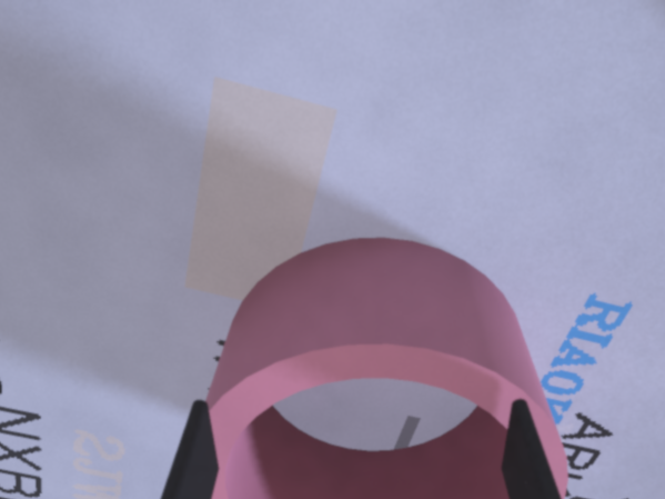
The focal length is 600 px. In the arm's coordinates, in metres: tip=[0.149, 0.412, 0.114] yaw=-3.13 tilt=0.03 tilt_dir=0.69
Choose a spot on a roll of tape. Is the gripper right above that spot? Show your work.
Roll of tape: at (371, 336)
Spot straight below the gripper: (361, 306)
Error right in the image ~ 0.003 m
Error up in the image ~ 0.024 m (as if seen from straight overhead; perspective puts the point's pixel below the landing spot)
Image right, in the arm's axes = (cos(yaw), sin(yaw)) = (cos(-3.13), sin(-3.13)) = (-1.000, -0.012)
Image up, in the arm's axes = (-sin(yaw), cos(yaw)) = (0.012, -1.000)
Move = error right * image right + error up * image up = 0.003 * (-1.000, -0.012) + 0.024 * (0.012, -1.000) = (-0.003, -0.024) m
Goal = tip + move = (0.149, 0.412) + (-0.003, -0.024) = (0.146, 0.388) m
Distance to move = sqrt((-0.003)**2 + (-0.024)**2) = 0.024 m
Lined up (within 0.02 m)? 0.024 >= 0.02, so no
